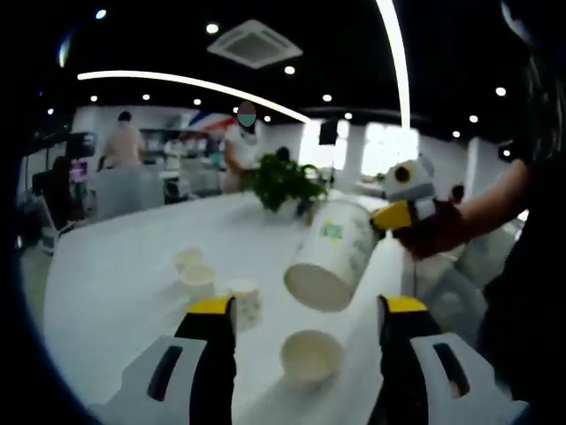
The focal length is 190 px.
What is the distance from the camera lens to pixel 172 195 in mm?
2247

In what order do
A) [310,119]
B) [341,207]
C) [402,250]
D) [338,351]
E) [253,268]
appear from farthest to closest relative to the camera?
[310,119]
[402,250]
[253,268]
[338,351]
[341,207]

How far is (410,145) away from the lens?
4.37 metres

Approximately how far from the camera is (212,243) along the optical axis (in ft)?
1.92

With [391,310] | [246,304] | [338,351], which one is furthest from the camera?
[246,304]

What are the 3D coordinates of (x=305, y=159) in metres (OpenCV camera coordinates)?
(0.086, -1.866, 5.879)

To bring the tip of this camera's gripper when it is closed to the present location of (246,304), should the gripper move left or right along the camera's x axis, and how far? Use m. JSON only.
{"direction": "left", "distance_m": 0.091}

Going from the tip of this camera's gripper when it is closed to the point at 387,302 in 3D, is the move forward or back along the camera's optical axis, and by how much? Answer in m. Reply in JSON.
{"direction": "back", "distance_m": 0.033}

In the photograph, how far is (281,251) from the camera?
1.985 feet

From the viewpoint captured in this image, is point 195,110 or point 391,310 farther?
point 195,110

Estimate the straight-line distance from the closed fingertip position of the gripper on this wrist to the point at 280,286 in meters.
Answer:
0.33

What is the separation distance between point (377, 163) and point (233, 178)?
4517 millimetres

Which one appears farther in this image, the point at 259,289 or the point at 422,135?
the point at 422,135

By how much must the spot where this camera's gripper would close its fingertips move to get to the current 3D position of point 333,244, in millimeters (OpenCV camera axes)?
(24, -32, 6)

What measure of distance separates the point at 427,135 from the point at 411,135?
1.610 feet

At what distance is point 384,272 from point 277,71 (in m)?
4.14

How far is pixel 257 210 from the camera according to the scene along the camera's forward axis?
101.9 cm

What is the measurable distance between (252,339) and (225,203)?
0.96 metres

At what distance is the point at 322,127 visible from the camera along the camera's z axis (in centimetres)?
230.7

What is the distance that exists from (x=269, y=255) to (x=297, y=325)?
282mm

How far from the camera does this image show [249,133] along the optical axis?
1552mm

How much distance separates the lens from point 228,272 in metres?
0.45

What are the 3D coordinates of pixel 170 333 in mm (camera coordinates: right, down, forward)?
(-237, 206, 226)

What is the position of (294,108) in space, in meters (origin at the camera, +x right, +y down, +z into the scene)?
(-0.269, -3.312, 5.034)

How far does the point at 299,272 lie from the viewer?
0.417 feet

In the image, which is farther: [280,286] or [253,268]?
[253,268]

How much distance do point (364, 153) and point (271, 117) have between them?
3558 millimetres
